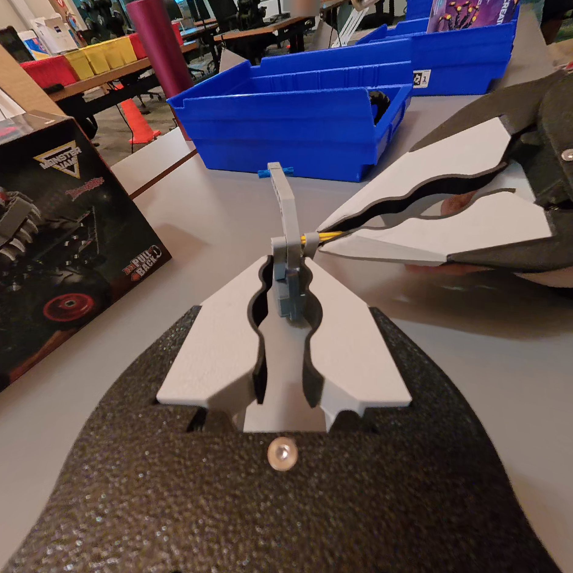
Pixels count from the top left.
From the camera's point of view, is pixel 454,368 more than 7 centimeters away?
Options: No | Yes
Yes
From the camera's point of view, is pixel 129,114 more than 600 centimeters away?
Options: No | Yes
No
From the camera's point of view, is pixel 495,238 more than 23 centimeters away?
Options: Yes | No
No
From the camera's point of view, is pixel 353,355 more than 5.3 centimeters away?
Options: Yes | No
Yes
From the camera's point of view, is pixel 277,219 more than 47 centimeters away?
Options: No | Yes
No
